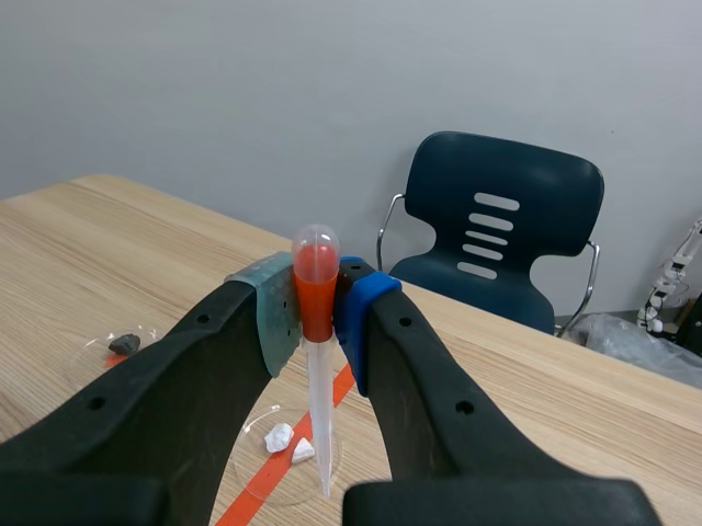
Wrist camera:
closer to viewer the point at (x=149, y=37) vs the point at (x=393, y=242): The point at (x=149, y=37)
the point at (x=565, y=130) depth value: 114 centimeters
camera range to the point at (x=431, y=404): 6 centimeters
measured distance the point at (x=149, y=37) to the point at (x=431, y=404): 110 centimeters
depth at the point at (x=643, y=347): 149 centimeters
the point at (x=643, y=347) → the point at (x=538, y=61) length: 107 centimeters
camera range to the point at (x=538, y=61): 103 centimeters
